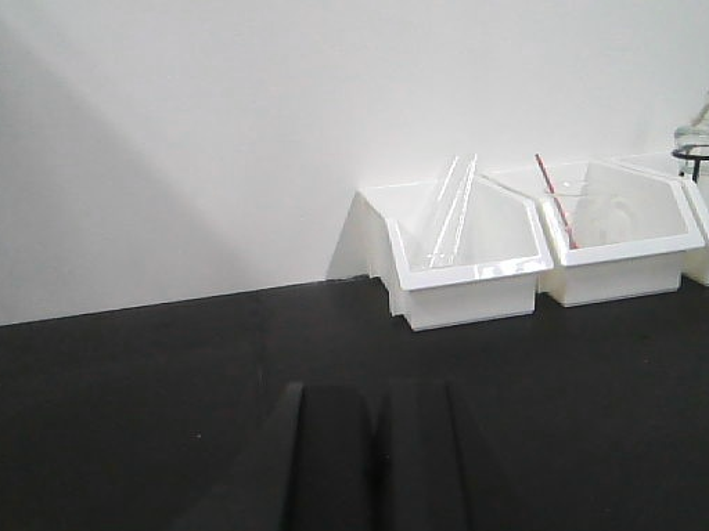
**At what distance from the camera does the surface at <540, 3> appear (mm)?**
approximately 805 mm

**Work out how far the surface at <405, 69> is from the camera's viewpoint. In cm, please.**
approximately 80.1 cm

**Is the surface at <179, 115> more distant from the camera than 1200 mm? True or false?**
false

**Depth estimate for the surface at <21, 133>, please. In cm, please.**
approximately 75.2 cm

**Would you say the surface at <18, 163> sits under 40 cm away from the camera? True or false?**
false

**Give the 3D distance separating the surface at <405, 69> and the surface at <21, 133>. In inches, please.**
approximately 16.9 in

